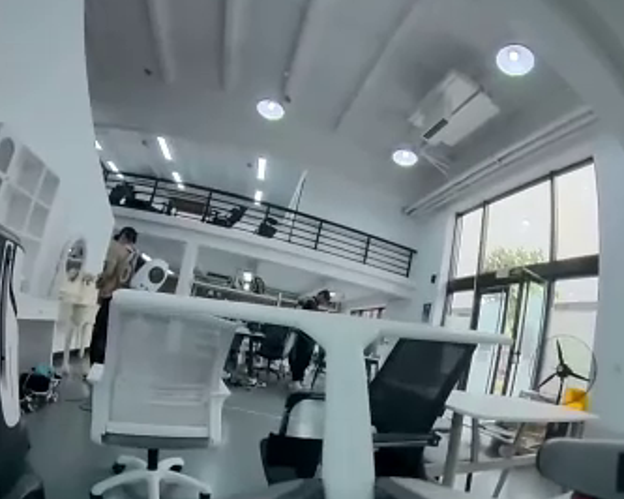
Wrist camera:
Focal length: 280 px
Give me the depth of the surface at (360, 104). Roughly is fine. 5.2 metres.
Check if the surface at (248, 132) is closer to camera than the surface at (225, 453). No.
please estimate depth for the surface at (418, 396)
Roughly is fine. 0.8 metres.
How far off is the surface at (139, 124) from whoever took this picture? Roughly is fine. 5.4 metres.
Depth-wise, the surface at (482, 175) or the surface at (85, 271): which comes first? The surface at (85, 271).
